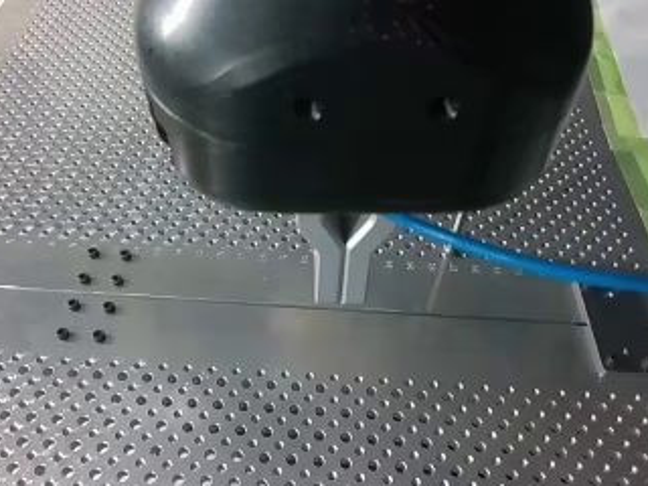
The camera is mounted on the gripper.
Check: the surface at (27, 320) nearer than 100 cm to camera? yep
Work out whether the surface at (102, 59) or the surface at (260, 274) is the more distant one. the surface at (102, 59)
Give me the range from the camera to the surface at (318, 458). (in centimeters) about 45.3 cm
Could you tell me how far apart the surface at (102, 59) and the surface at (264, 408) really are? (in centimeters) about 53.0 cm
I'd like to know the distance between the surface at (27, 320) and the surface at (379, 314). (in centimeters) about 30.3 cm
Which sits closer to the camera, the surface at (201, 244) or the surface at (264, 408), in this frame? the surface at (264, 408)
